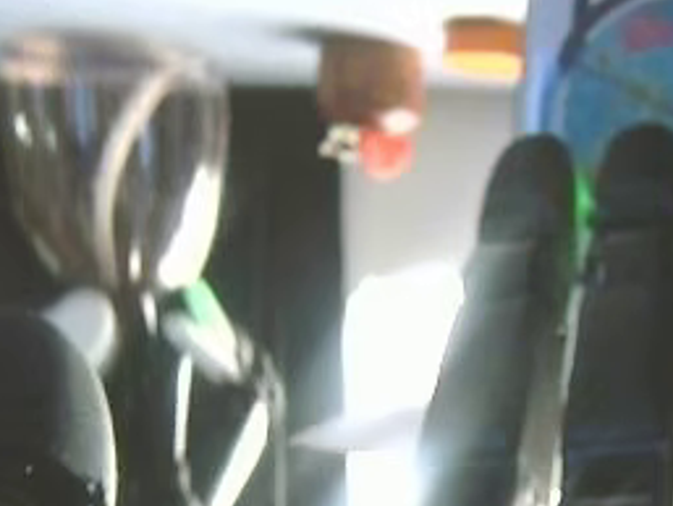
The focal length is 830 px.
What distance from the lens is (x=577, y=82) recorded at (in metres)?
0.205

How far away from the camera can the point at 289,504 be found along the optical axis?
0.739 metres

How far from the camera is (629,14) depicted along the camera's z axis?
0.658 ft

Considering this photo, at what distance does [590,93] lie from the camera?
204mm

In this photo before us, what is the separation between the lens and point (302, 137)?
0.782 meters

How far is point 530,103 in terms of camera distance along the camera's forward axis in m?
0.210
